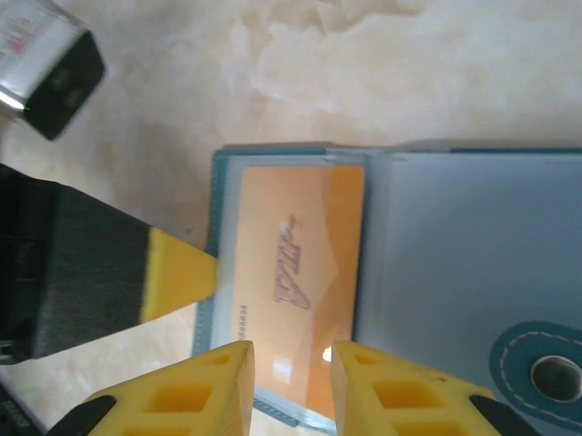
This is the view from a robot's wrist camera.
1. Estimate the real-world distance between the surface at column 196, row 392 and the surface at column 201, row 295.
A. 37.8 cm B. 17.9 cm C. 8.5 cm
C
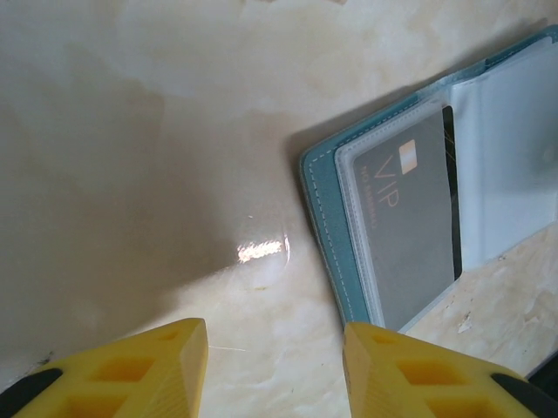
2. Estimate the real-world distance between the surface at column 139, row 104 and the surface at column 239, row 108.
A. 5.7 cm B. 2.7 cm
B
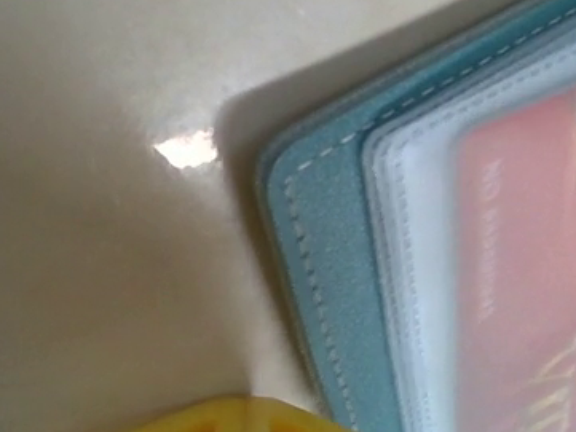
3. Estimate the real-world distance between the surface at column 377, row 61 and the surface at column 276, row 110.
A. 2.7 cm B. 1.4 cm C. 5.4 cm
B
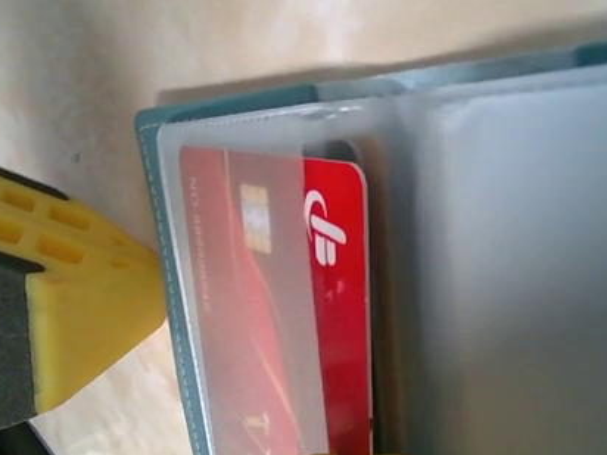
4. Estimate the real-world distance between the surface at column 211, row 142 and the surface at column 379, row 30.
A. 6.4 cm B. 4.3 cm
B
